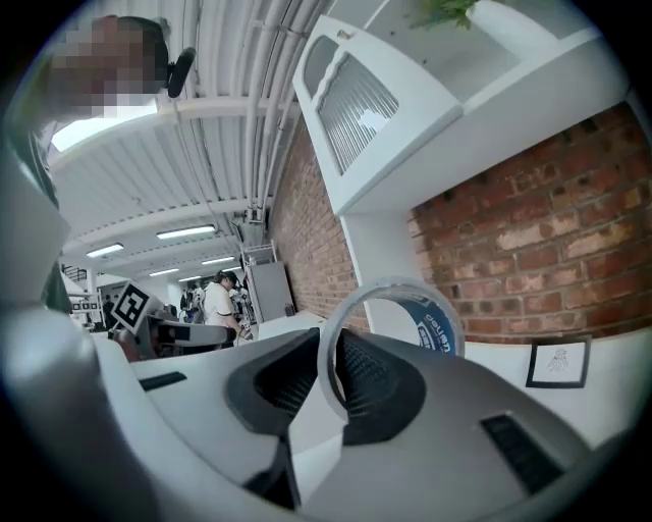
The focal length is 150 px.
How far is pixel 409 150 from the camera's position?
17.1 cm

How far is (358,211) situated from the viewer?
362 millimetres

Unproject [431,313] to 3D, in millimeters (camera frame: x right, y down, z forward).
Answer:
(85, 48, 106)

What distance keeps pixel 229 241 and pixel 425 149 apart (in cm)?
474.8

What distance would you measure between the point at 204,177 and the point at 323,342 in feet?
9.635

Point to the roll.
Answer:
(439, 328)

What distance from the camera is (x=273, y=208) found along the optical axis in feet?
9.297

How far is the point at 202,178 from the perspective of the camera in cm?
192.0

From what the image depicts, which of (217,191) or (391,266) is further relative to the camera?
(217,191)

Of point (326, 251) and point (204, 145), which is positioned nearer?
point (326, 251)

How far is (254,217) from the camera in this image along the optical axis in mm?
3160

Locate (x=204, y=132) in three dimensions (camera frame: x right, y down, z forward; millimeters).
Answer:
(-1439, -1443, 1248)

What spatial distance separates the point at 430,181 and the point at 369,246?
20.3cm

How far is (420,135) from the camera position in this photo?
0.146 m

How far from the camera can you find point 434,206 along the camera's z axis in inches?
16.84

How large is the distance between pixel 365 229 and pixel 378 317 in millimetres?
214

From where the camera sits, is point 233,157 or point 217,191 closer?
point 233,157

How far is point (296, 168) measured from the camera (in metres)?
1.437
